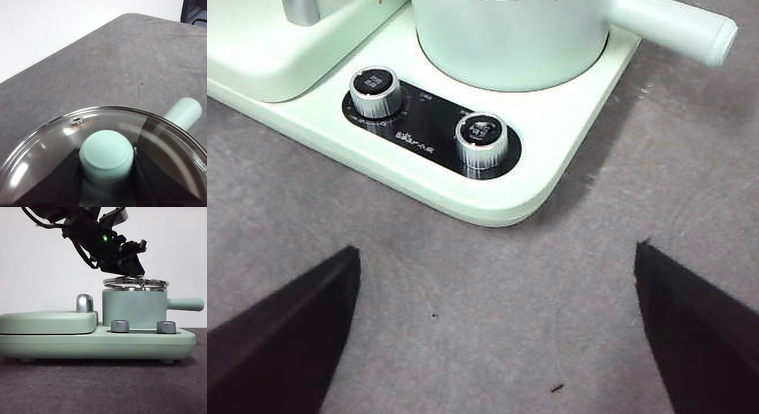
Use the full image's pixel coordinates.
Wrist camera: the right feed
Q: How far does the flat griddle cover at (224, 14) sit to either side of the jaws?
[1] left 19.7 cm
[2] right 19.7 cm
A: 1
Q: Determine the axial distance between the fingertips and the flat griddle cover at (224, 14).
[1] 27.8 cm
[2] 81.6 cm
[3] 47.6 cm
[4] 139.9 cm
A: 1
